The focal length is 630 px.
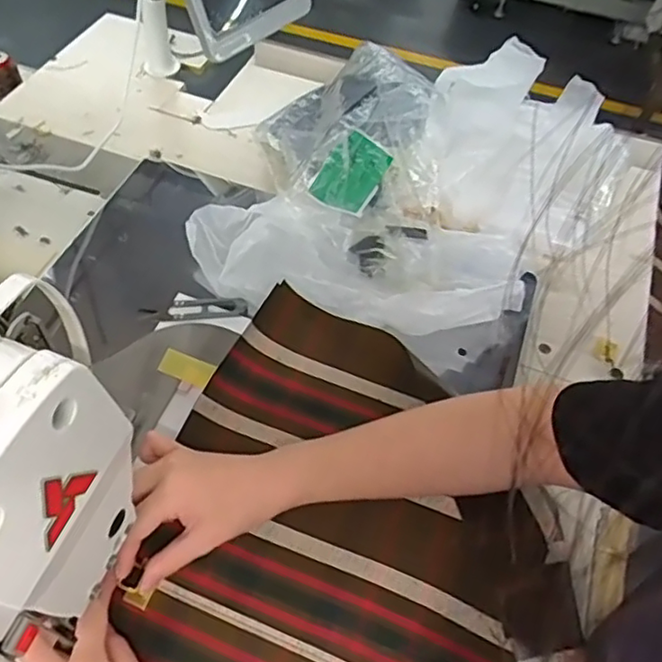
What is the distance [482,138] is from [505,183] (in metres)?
0.06

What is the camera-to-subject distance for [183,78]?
824 millimetres

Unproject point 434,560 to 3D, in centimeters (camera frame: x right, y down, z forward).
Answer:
(7.6, 16.8, 46.9)

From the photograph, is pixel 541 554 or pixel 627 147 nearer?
pixel 541 554

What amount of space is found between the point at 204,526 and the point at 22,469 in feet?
0.66

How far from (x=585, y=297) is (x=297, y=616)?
435mm

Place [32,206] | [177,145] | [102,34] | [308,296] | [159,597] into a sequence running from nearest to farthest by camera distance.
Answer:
[159,597] → [308,296] → [32,206] → [177,145] → [102,34]

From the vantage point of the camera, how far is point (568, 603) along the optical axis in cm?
44.9

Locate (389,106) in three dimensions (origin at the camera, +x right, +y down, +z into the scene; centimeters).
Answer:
(5.9, -22.4, 62.3)

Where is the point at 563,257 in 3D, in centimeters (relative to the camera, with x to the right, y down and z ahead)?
(25.0, -7.9, 68.7)

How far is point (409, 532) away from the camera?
1.576 ft

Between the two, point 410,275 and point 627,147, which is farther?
point 627,147

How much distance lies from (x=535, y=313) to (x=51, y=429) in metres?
0.51

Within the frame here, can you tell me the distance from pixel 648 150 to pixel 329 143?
44.6cm

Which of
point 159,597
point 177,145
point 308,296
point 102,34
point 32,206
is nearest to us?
point 159,597

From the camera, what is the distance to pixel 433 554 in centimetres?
47.2

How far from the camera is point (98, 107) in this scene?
0.77 m

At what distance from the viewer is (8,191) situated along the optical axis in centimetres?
66.8

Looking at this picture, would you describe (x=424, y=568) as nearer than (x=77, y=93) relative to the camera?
Yes

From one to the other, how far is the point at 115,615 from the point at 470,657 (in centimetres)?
24.6

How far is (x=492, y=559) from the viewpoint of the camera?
1.538 feet

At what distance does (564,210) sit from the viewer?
0.69m

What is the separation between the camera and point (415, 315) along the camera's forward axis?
0.56m
